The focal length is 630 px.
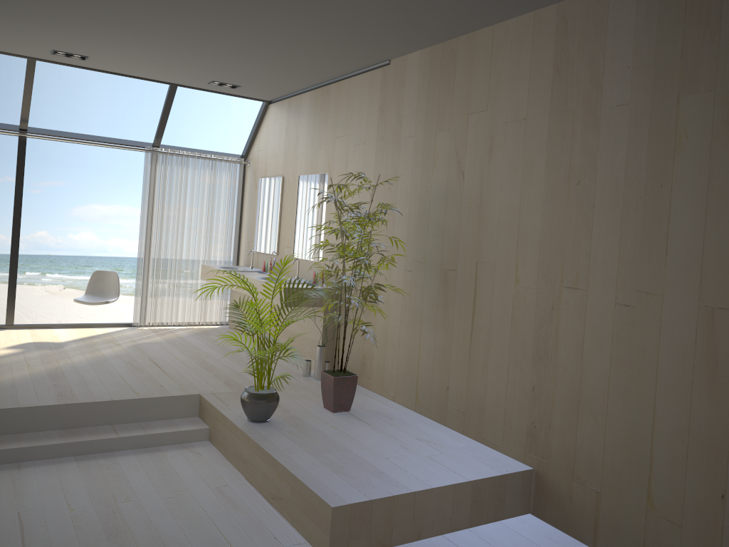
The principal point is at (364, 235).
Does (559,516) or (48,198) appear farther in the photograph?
(48,198)

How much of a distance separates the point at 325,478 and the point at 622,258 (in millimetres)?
1935

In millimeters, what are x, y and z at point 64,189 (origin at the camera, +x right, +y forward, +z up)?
(-7708, 16188, 1196)

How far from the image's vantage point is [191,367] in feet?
18.2

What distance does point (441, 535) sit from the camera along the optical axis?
3344mm

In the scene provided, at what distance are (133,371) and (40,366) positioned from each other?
75 centimetres

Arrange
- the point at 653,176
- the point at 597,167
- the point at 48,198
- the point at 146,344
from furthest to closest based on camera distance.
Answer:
the point at 48,198, the point at 146,344, the point at 597,167, the point at 653,176

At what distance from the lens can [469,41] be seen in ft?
14.5

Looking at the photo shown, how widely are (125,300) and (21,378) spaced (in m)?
12.7

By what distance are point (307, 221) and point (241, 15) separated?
246 cm

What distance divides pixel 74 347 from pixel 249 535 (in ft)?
11.8

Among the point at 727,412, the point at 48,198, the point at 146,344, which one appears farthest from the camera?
the point at 48,198

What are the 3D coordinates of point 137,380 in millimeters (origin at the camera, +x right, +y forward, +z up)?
(-1798, 4997, -1149)

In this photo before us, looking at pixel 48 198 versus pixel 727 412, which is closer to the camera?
pixel 727 412

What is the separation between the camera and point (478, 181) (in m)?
4.25

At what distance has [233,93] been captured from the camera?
713 cm

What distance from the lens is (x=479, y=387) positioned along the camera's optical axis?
13.5 feet

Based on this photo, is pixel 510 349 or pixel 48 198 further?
pixel 48 198

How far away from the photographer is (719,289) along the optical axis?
284 cm

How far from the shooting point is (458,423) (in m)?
4.28

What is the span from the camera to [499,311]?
4014mm

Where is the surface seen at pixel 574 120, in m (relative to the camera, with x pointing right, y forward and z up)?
(1.20, 3.59, 0.66)

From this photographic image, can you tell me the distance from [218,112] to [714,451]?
642 inches
